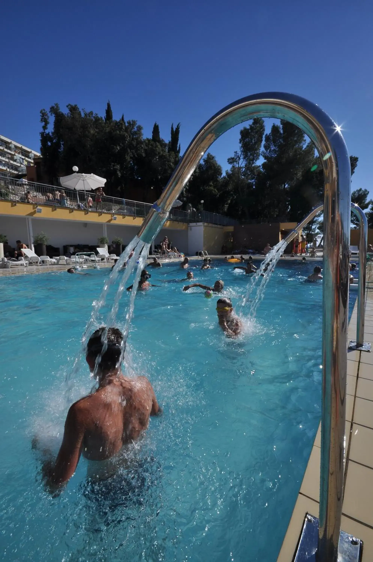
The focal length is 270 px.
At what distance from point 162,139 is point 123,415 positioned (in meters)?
40.7

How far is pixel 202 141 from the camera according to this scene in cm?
105

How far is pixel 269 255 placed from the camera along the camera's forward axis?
6.19 meters

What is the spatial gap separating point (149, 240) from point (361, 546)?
178cm

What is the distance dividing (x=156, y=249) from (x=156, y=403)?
24514mm

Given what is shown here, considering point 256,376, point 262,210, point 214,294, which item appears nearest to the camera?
point 256,376

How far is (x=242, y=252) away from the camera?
30.2m

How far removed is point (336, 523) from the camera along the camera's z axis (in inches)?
39.1

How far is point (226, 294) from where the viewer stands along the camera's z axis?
10188mm

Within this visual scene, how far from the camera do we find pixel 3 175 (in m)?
19.8

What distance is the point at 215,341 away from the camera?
5.63 m

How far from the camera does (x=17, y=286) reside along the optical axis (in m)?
11.1

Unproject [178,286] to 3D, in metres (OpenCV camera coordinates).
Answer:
(-0.35, 0.25, 11.64)

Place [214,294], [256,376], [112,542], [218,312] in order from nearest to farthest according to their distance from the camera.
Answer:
[112,542], [256,376], [218,312], [214,294]

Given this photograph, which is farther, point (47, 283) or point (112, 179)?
point (112, 179)

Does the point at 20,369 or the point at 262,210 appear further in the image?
the point at 262,210

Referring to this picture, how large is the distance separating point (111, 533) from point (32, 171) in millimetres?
40509

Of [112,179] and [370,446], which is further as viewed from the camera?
[112,179]

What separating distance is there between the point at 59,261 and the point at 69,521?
645 inches

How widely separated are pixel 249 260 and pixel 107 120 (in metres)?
28.5

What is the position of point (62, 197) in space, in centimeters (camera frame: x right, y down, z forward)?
(-916, -618, 2009)

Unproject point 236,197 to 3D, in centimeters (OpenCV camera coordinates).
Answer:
(725, -1213, 3944)

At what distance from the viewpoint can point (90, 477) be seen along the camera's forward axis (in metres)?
2.15
